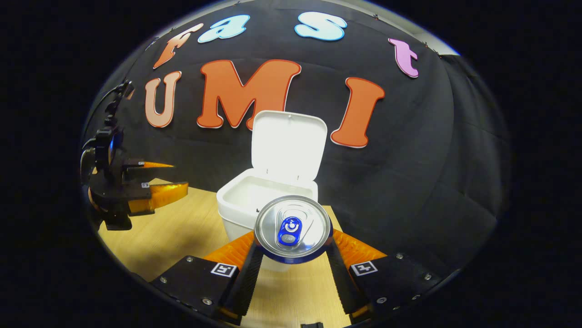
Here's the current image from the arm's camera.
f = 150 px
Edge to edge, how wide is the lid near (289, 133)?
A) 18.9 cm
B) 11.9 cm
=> A
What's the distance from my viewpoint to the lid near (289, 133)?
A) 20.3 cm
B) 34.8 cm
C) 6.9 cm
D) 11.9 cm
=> B
